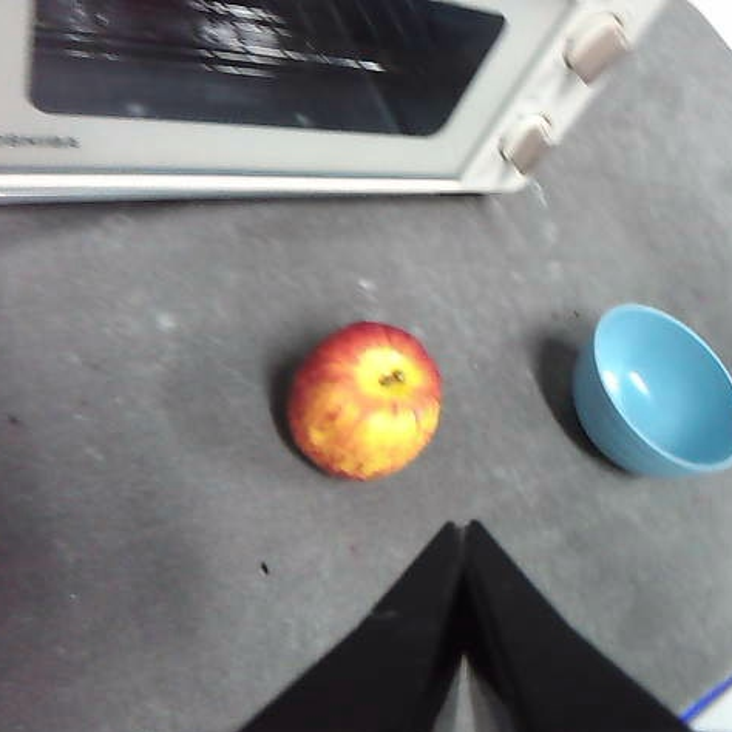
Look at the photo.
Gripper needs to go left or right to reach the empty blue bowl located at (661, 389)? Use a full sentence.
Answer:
The empty blue bowl located at (661, 389) is positioned to the gripper's right.
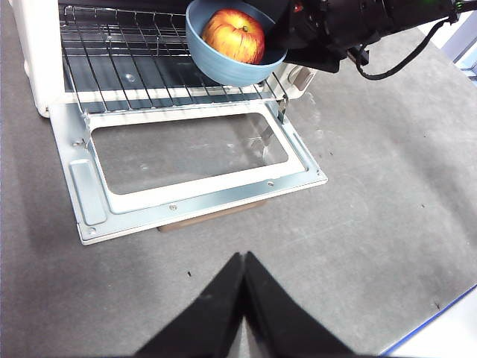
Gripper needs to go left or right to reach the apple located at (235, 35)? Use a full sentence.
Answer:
The apple located at (235, 35) is positioned to the gripper's left.
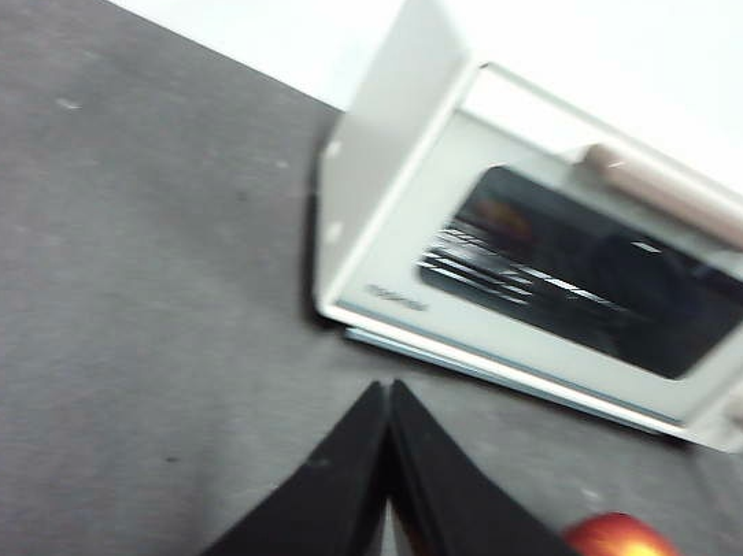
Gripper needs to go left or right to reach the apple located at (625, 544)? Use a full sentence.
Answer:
The apple located at (625, 544) is positioned to the gripper's right.
